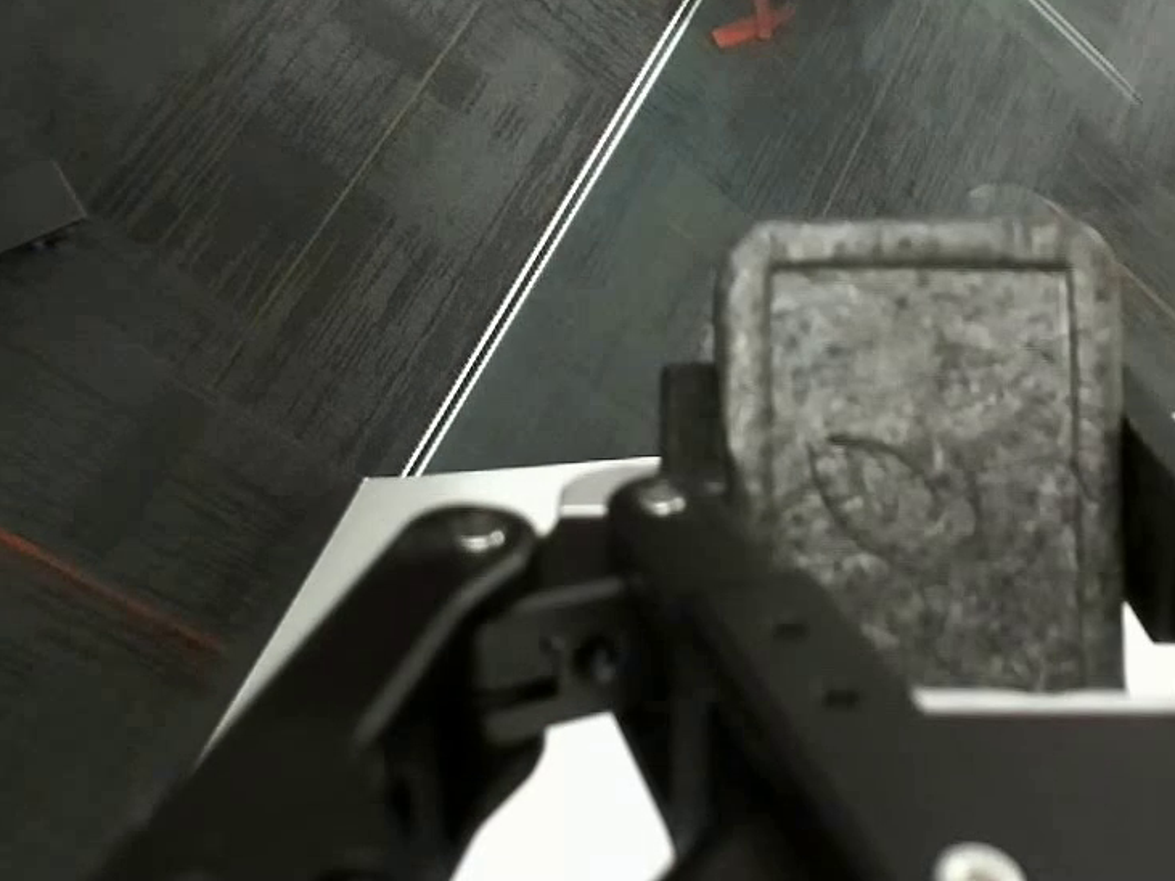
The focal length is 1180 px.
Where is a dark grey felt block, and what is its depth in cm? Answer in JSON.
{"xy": [920, 336], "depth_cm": 14.7}
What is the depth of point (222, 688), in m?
1.253
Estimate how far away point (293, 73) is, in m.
1.399
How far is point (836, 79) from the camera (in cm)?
182.1
